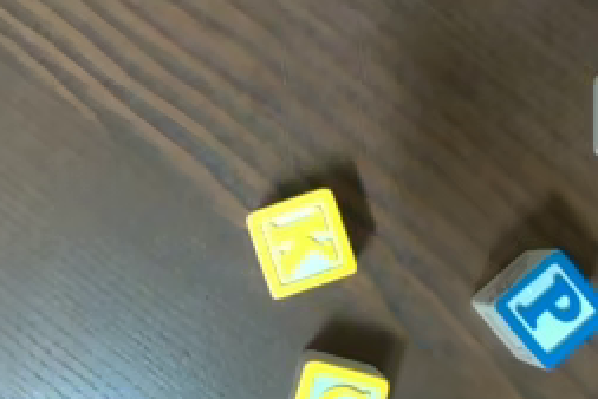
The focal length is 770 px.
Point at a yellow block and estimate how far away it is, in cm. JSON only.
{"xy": [299, 237], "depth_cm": 25.5}
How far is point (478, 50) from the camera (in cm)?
28.4
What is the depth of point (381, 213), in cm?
28.6
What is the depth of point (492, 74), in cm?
28.5
